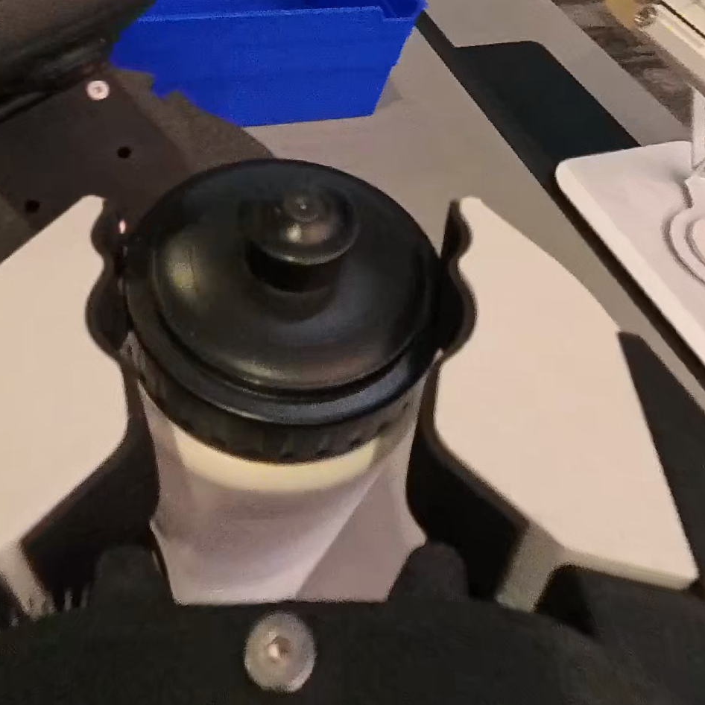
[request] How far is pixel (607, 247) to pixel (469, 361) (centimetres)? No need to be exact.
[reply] about 39 centimetres
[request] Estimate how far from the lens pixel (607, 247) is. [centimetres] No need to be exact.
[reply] about 44 centimetres
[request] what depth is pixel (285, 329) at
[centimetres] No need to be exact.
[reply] about 11 centimetres
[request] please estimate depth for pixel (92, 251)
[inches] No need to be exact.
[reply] about 4 inches
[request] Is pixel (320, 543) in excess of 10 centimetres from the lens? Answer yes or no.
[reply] yes
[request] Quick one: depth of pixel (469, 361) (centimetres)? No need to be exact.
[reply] about 9 centimetres
